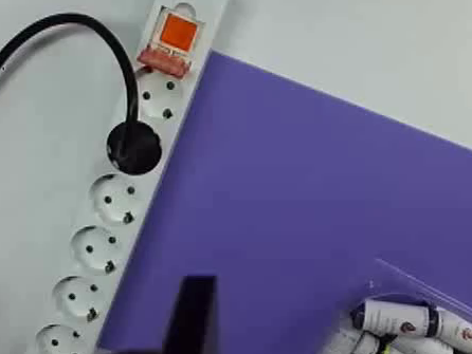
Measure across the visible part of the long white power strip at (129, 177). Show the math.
True span ≈ 5.4 cm
Opposite edges: (89, 162), (157, 188)
Apparent span = √((157 − 89)² + (188 − 162)²) = 73 px
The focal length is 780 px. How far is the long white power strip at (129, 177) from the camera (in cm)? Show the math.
Depth = focal length × true span / apparent span = 780 × 5.4 / 73 = 57.7 cm
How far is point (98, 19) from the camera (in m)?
0.567
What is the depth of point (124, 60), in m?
0.490
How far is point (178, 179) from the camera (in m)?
0.602
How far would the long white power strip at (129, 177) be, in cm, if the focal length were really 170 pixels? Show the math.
Depth = focal length × true span / apparent span = 170 × 5.4 / 73 = 12.6 cm
